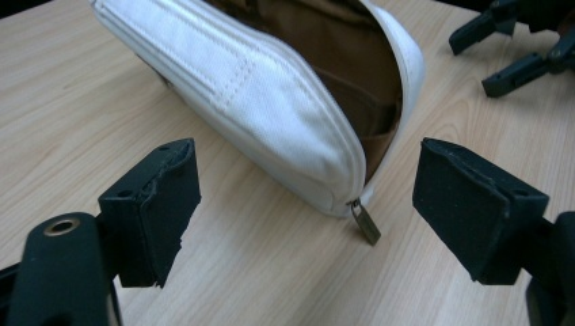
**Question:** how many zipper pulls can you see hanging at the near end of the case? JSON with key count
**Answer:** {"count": 1}

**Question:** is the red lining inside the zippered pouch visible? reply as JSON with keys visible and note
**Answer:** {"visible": true, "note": "the lining is visible, but it's brown, not red"}

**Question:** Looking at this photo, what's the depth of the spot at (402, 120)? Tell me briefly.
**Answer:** 141 mm from the camera.

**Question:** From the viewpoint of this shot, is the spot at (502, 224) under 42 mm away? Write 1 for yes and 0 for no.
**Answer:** 0

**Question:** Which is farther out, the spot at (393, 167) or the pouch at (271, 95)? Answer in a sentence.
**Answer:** The spot at (393, 167) is farther.

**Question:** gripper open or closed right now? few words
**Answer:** open, jaws apart

